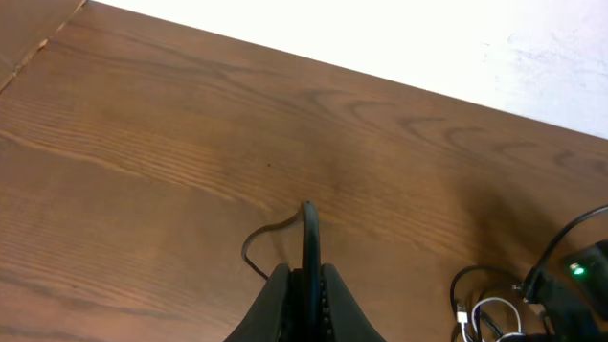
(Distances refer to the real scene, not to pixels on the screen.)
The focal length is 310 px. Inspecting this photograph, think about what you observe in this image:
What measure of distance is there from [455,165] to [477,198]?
0.242 ft

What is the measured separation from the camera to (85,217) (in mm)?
470

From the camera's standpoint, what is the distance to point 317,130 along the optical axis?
0.594m

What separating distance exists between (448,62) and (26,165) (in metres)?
0.763

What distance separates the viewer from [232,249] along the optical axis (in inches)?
18.78

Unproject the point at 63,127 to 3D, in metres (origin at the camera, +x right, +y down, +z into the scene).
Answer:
(-0.413, -0.074, 0.531)

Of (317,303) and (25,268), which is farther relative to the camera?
(25,268)

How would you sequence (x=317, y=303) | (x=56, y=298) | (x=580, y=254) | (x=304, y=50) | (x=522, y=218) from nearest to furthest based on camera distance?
(x=317, y=303) → (x=580, y=254) → (x=56, y=298) → (x=522, y=218) → (x=304, y=50)

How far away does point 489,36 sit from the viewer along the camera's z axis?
21.32 inches

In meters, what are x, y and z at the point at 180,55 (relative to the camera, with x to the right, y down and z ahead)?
(-0.252, -0.237, 0.634)

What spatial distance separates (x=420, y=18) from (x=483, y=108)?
26.3 cm

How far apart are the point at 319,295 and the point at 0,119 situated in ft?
2.272

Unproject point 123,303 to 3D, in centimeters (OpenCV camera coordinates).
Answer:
(-24.8, 18.2, 42.6)

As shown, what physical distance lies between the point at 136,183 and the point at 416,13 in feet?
1.812

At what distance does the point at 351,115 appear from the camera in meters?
0.619

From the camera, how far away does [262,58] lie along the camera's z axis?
2.153 feet

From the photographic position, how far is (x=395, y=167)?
22.82 inches

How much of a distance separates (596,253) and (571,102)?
0.499 meters

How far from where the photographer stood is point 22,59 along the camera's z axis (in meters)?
0.572

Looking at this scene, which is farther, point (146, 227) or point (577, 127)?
point (577, 127)

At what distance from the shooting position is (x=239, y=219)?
0.498 m

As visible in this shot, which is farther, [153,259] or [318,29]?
[318,29]

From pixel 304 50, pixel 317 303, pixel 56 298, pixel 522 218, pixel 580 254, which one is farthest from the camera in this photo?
pixel 304 50
